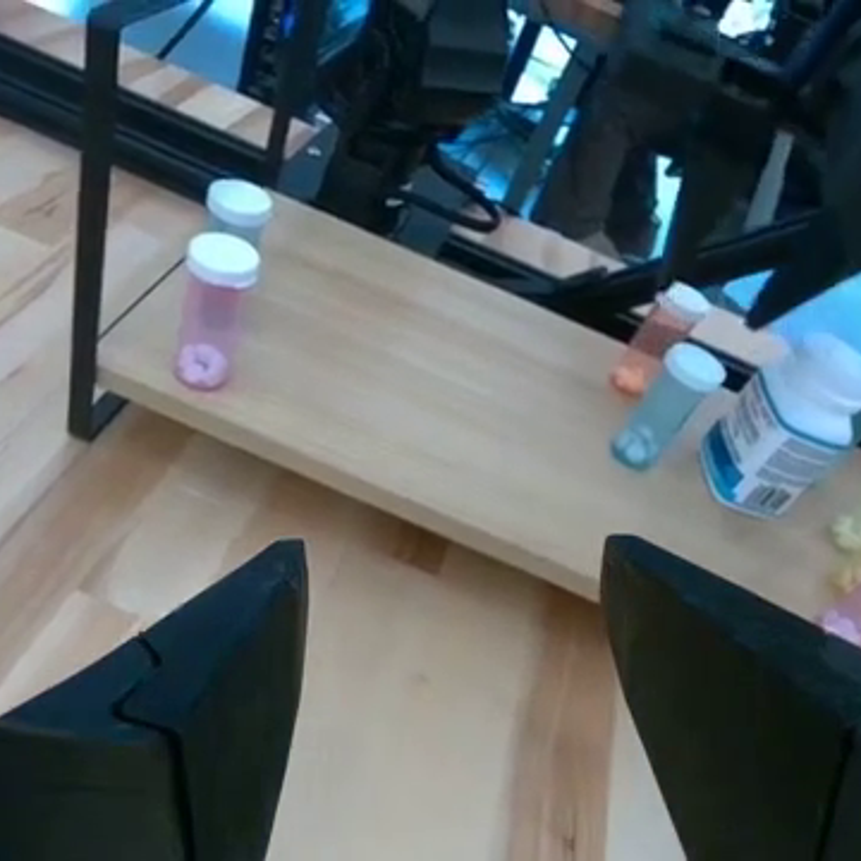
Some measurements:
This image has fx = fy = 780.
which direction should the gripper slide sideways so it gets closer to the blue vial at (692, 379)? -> Right.
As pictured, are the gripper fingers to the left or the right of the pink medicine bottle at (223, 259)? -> Right.
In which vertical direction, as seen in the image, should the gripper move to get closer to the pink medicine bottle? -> Up.
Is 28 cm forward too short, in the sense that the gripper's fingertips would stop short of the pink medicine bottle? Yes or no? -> No.
